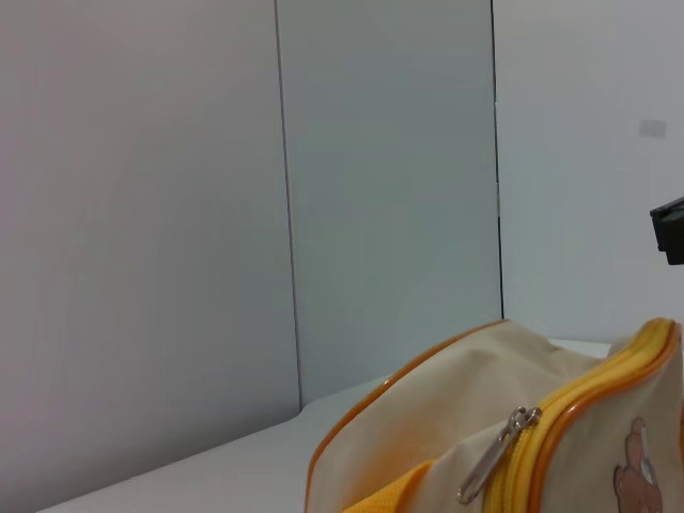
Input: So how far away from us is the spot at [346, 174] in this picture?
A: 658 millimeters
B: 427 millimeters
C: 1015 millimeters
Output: A
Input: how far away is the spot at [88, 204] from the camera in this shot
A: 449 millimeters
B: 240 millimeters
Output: A
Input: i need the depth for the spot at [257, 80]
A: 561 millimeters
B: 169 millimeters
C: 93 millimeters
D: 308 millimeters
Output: A
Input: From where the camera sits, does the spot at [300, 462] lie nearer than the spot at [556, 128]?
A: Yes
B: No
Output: A
